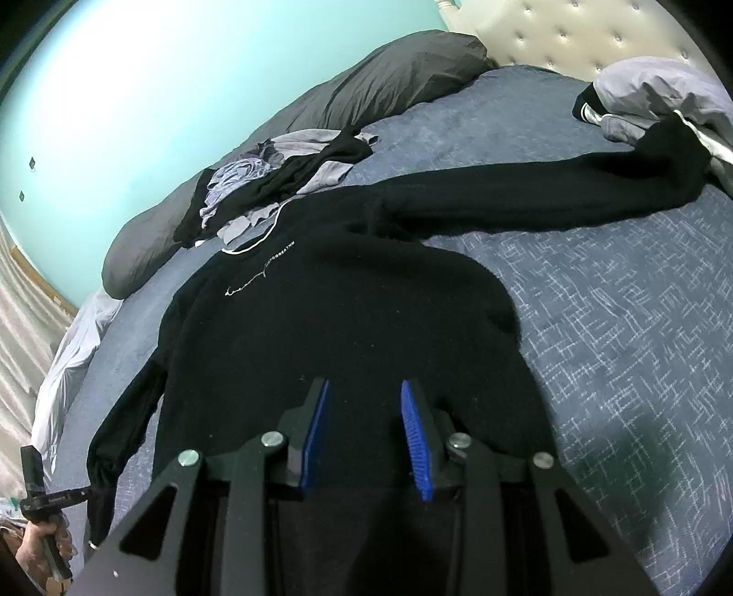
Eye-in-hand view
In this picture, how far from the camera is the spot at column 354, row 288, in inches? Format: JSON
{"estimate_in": 9.5}
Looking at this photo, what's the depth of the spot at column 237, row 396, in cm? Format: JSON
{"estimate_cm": 22.5}
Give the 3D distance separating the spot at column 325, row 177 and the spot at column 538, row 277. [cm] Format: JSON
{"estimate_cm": 45.7}
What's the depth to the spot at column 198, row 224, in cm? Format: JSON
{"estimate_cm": 72.9}
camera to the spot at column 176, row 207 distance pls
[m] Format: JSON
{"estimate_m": 0.822}
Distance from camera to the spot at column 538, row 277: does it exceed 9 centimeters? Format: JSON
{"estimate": true}
